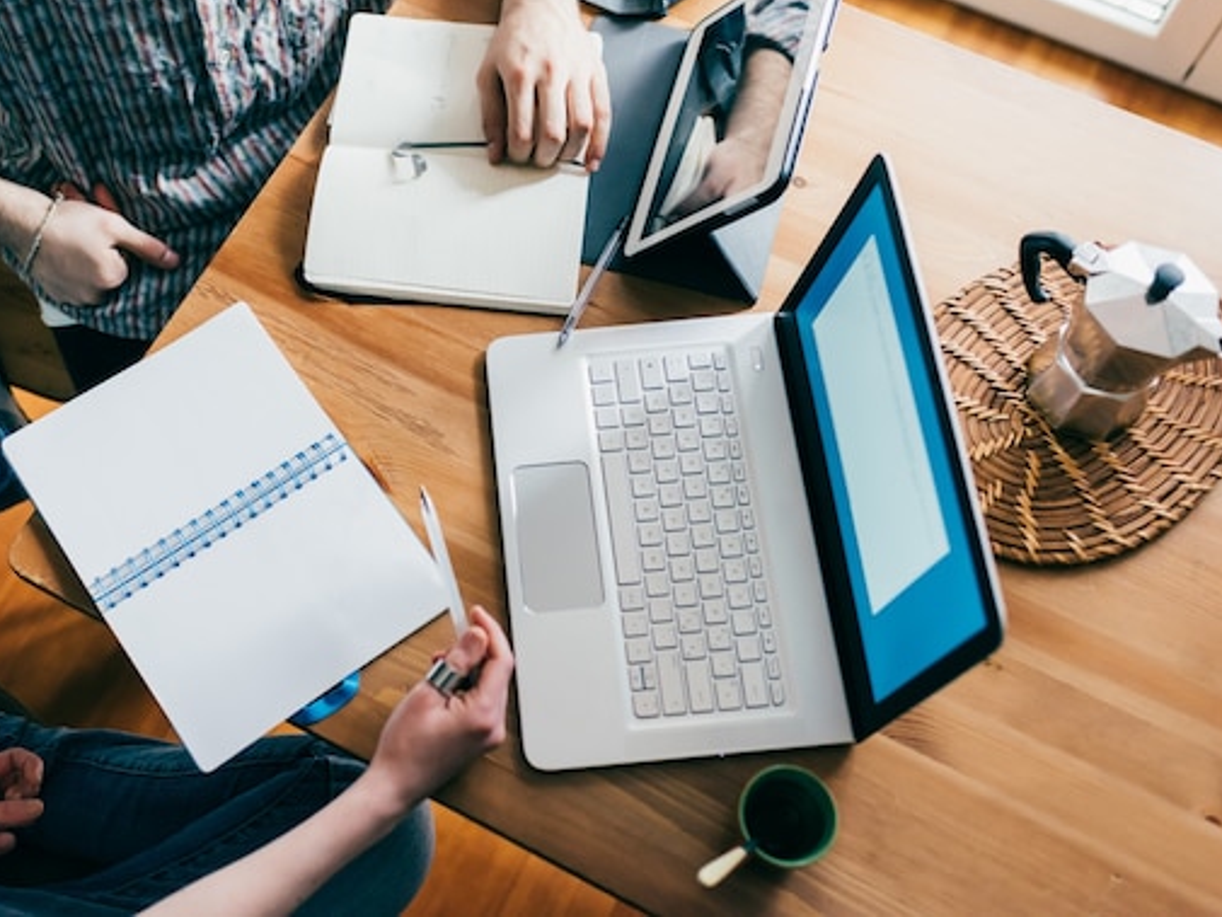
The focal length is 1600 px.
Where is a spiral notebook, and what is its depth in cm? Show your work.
Location: (226, 533)
Opposite edges: (114, 378), (332, 683)
Span in pixels = sqrt((332 - 114)^2 + (683 - 378)^2) = 375 px
True span ≈ 25.5 cm
Depth = focal length * true span / span in pixels = 1600 * 25.5 / 375 = 108.8 cm
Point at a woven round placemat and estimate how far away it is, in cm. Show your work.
Location: (1070, 470)
Opposite edges: (940, 337), (1199, 499)
Span in pixels = sqrt((1199 - 940)^2 + (499 - 337)^2) = 305 px
True span ≈ 21.3 cm
Depth = focal length * true span / span in pixels = 1600 * 21.3 / 305 = 111.7 cm
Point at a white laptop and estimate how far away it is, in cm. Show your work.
Location: (739, 516)
Opposite edges: (526, 753), (927, 308)
Span in pixels = sqrt((927 - 526)^2 + (753 - 308)^2) = 599 px
True span ≈ 40.1 cm
Depth = focal length * true span / span in pixels = 1600 * 40.1 / 599 = 107.1 cm
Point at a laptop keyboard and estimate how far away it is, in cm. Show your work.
Location: (686, 538)
Opposite edges: (652, 359), (715, 712)
Span in pixels = sqrt((715 - 652)^2 + (712 - 359)^2) = 359 px
True span ≈ 24.6 cm
Depth = focal length * true span / span in pixels = 1600 * 24.6 / 359 = 109.6 cm
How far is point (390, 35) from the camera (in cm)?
126.6
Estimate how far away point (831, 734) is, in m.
1.032
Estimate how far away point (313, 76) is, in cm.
136.6
